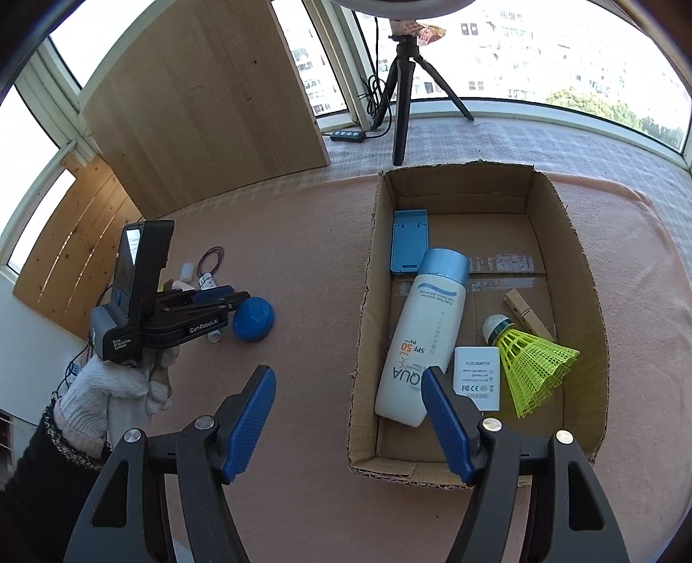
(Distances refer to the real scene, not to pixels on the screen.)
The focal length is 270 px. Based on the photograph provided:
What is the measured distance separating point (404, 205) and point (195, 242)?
1.172 feet

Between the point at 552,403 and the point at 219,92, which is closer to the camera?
the point at 552,403

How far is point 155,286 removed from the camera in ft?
0.56

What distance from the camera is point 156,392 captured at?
0.18 m

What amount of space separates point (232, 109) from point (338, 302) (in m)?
0.35

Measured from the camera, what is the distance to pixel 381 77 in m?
0.31

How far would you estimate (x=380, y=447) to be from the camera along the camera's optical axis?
0.18m

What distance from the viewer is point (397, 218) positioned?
0.901 feet

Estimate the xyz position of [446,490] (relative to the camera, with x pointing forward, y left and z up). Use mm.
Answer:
(157, -76, -146)

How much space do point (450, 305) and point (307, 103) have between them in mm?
338

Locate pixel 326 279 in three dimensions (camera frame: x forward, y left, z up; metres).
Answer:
(0.280, 0.022, 0.022)

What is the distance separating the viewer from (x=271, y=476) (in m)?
0.20

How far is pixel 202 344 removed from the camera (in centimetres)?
29.6

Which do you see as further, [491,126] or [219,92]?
[491,126]

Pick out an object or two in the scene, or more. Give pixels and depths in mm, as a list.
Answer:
- black tripod (405, 86): 263 mm
- cardboard box (367, 303): 183 mm
- white power adapter (478, 376): 163 mm
- yellow-green shuttlecock (530, 363): 137 mm
- blue phone stand (409, 247): 251 mm
- pale blue cap (445, 266): 204 mm

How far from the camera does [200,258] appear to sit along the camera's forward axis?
38.0cm

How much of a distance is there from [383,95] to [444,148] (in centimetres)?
12.7

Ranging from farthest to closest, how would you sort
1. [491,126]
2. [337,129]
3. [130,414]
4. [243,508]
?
[337,129], [491,126], [243,508], [130,414]
